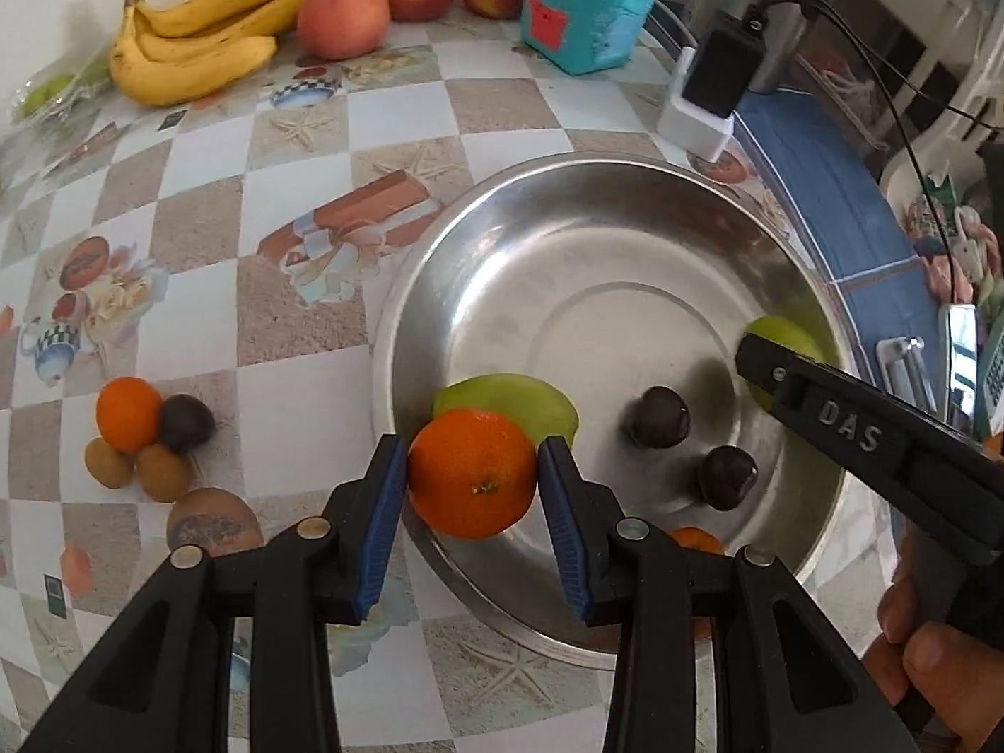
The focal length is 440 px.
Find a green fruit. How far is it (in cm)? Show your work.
Position in the image: (510, 400)
Opposite edges: (448, 386), (578, 425)
Size in the image = √((578 - 448)² + (425 - 386)²) = 136 px
True size ≈ 5.0 cm
Distance from the camera = focal length × true size / size in the image = 440 × 5.0 / 136 = 16.2 cm
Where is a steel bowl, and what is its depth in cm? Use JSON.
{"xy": [602, 174], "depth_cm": 20.0}
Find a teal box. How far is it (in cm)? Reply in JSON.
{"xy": [584, 11], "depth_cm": 22.4}
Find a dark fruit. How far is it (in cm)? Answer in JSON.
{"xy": [184, 423], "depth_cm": 15.3}
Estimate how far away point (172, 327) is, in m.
0.19
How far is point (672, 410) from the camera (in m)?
0.16
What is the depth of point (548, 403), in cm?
15.0
